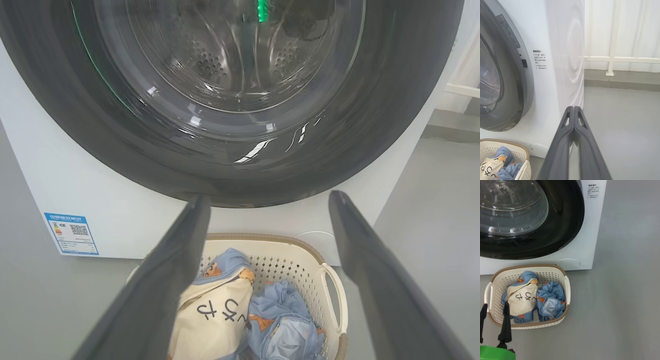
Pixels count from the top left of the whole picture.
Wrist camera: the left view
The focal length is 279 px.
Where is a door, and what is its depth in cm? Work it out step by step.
Position in the image: (414, 66)
Endpoints: (24, 80), (437, 80)
Size in pixels = 437 − 24 = 413 px
Actual size ≈ 47.2 cm
Depth = focal length × actual size / size in pixels = 279 × 47.2 / 413 = 31.9 cm
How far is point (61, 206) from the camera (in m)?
0.446
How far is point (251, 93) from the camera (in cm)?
40.2
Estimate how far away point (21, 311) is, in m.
0.445
